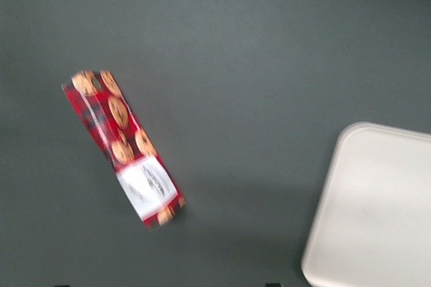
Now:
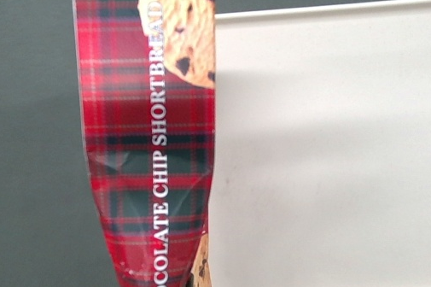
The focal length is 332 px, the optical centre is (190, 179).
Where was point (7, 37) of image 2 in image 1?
[275, 107]
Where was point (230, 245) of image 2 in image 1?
[344, 239]
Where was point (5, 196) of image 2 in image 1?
[237, 178]
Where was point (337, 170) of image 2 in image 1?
[417, 215]
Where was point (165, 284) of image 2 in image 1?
moved
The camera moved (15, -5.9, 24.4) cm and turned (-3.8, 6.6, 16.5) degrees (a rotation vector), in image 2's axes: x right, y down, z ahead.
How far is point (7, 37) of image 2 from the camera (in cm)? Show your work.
Same point in image 1: (275, 107)
Lens distortion: small
With the camera's turn undone = (275, 107) rotated by (3.8, -6.6, -16.5) degrees = (210, 70)
Disparity in x = 210 - 7 = 203 px
Pixels from centre = 210 - 190 = 20 px
Depth = (focal length × move right - pixels from centre × move ahead) / disparity = (332 × 15 - 20 × 24.4) / 203 = (4980 - 488) / 203 = 4492 / 203 = 22.1 cm
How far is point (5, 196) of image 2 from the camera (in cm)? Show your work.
Same point in image 1: (237, 178)
Lens distortion: small
With the camera's turn undone = (237, 178) rotated by (3.8, -6.6, -16.5) degrees = (194, 149)
Disparity in x = 194 - 5 = 189 px
Pixels from centre = 194 - 190 = 4 px
Depth = (focal length × move right - pixels from centre × move ahead) / disparity = (332 × 15 - 4 × 24.4) / 189 = (4980 - 97.6) / 189 = 4882.4 / 189 = 25.8 cm
